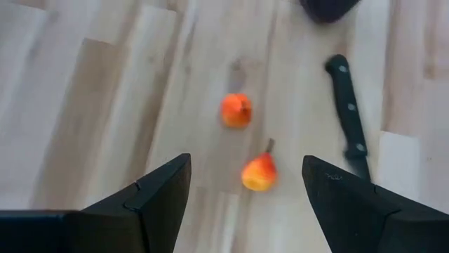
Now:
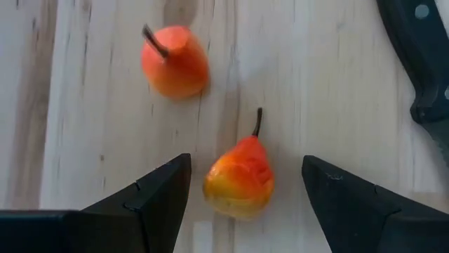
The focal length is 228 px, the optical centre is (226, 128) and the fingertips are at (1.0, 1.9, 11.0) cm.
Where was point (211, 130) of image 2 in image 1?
[245, 146]
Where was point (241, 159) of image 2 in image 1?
[261, 163]
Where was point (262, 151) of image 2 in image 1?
[271, 160]
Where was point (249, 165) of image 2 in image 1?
[265, 166]
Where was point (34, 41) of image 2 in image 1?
[155, 82]
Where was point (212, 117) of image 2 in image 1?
[247, 140]
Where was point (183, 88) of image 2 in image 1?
[239, 124]
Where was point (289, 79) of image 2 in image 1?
[286, 126]
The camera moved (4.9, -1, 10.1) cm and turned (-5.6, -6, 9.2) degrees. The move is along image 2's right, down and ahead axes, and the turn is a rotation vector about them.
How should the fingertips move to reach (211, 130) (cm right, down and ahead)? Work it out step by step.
Match in image 1: (245, 146)
Lens distortion: small
Without the rotation = (245, 146) rotated by (5.6, 6, -9.2) degrees = (270, 119)
Shift in x = 270 - 211 = 59 px
Pixels from centre = 270 - 226 = 44 px
Depth = (focal length * move right - pixels from centre * move ahead) / shift = (228 * 4.9 - 44 * 10.1) / 59 = (1117.2 - 444.4) / 59 = 672.8 / 59 = 11.4 cm
Right of the camera = (x - centre x) * depth / focal length = (211 - 226) * 11.4 / 228 = -0.8 cm
Down from the camera = (y - centre y) * depth / focal length = (130 - 128) * 11.4 / 228 = 0.1 cm
Offset = (right, down, depth) - fingertips = (-0.8, 0.1, 11.4) - (1.0, 1.9, 11.0) = (-1.8, -1.8, 0.4) cm
Between the fingers? maybe
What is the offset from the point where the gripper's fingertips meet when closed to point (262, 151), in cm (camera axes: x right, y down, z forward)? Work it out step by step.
Match in image 1: (271, 160)
Lens distortion: small
Without the rotation = (271, 160) rotated by (5.6, 6, -9.2) degrees = (299, 128)
Shift in x = 299 - 262 = 37 px
Pixels from centre = 299 - 226 = 73 px
Depth = (focal length * move right - pixels from centre * move ahead) / shift = (228 * 4.9 - 73 * 10.1) / 37 = (1117.2 - 737.3) / 37 = 379.9 / 37 = 10.3 cm
Right of the camera = (x - centre x) * depth / focal length = (262 - 226) * 10.3 / 228 = 1.6 cm
Down from the camera = (y - centre y) * depth / focal length = (151 - 128) * 10.3 / 228 = 1.0 cm
Offset = (right, down, depth) - fingertips = (1.6, 1.0, 10.3) - (1.0, 1.9, 11.0) = (0.6, -0.9, -0.7) cm
Between the fingers? yes
